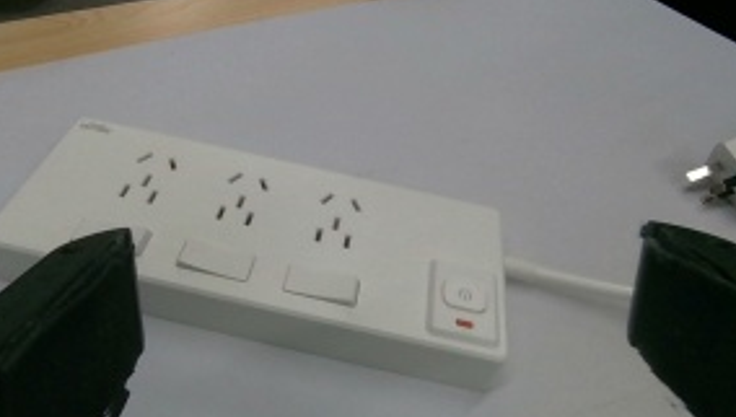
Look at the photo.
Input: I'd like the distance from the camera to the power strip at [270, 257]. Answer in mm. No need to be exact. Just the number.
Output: 231
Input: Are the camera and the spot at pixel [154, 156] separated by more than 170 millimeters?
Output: yes
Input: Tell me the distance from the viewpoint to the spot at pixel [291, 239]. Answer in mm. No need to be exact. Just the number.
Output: 240
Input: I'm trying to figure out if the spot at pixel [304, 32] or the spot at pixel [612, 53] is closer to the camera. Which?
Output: spot at pixel [304, 32]
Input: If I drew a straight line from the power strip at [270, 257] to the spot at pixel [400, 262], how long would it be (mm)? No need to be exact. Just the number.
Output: 55
